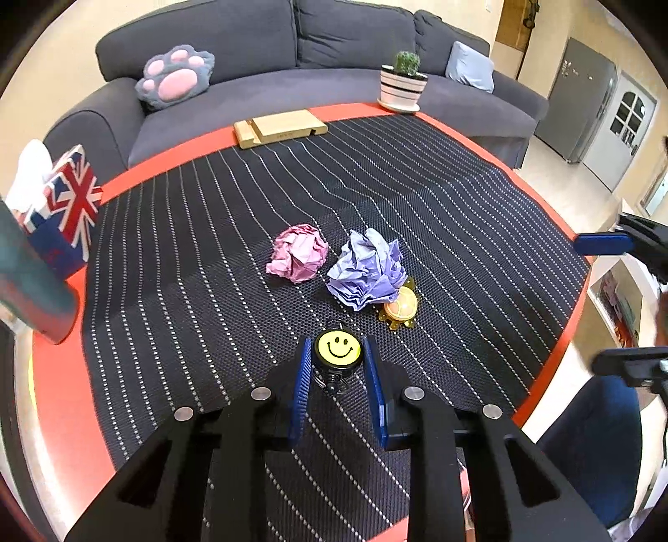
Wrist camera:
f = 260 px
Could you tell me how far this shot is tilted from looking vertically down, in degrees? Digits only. 35
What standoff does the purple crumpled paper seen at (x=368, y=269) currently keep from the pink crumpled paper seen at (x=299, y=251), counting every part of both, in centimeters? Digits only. 1.1
